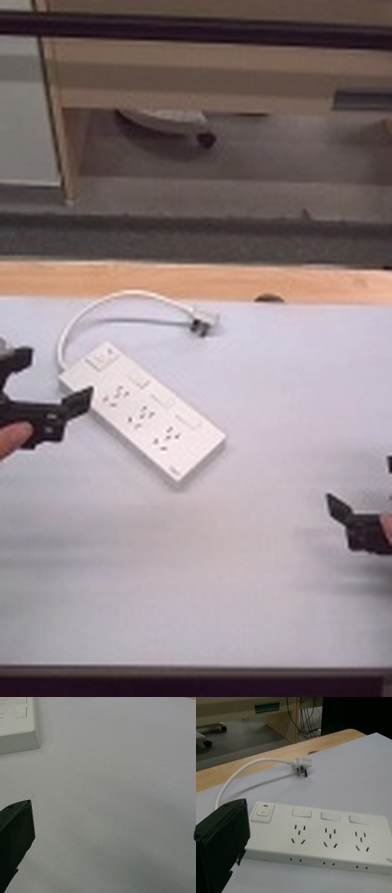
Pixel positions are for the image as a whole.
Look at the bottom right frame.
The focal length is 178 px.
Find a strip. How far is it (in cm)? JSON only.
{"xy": [323, 838], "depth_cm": 24.5}
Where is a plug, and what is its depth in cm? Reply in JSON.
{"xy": [303, 765], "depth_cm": 36.4}
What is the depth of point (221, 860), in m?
0.068
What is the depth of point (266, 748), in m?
1.696
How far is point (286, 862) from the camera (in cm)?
23.7
